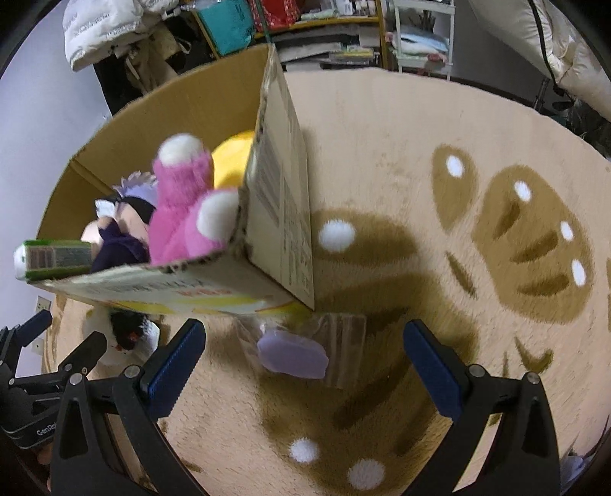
the surface at (122, 209) depth from viewpoint	14 cm
shallower of the surface at (417, 79) and the surface at (238, 132)	The surface at (238, 132)
farther item, the surface at (459, 173) vs the surface at (211, 203)	The surface at (459, 173)
farther object (the surface at (147, 137) | the surface at (268, 209))	The surface at (147, 137)
